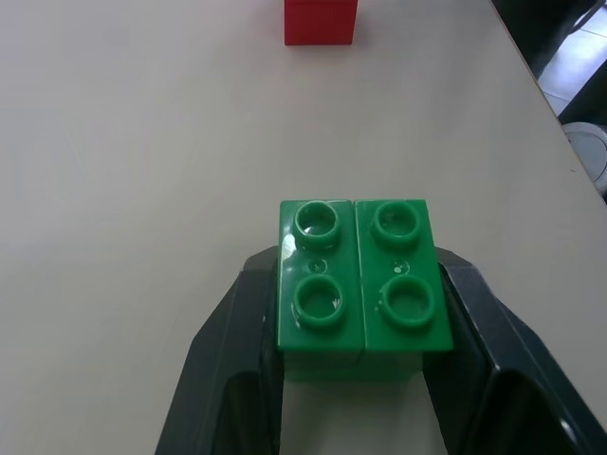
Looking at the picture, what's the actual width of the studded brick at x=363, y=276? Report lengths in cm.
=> 3.2
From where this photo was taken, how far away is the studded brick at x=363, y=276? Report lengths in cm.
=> 7.3
